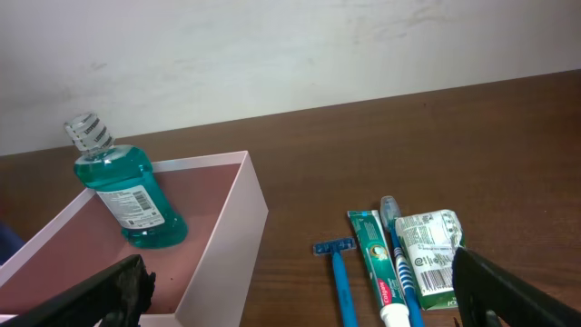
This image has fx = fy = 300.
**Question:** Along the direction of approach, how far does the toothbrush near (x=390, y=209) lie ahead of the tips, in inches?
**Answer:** 7.4 in in the pointing direction.

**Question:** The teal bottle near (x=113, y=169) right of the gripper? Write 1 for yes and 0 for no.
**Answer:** 0

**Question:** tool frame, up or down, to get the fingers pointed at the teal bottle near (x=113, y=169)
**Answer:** Move the gripper down.

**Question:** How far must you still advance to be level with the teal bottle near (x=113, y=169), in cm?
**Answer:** 19.0 cm in the pointing direction.

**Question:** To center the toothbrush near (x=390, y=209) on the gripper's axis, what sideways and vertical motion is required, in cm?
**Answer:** Move 10.6 cm to the right and 10.1 cm down.

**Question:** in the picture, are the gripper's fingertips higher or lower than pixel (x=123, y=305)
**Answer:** In the picture, the gripper's fingertips appear higher than pixel (x=123, y=305).

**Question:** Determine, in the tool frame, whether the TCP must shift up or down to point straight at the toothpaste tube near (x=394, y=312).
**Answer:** It's down in the gripper's frame.

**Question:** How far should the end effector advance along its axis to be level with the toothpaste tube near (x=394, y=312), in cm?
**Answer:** The toothpaste tube near (x=394, y=312): 8.1 cm.

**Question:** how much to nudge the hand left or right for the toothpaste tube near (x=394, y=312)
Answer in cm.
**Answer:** Approximately 7.9 cm to the right.

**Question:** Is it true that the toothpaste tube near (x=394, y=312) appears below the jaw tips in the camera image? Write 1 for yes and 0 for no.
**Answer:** 1.

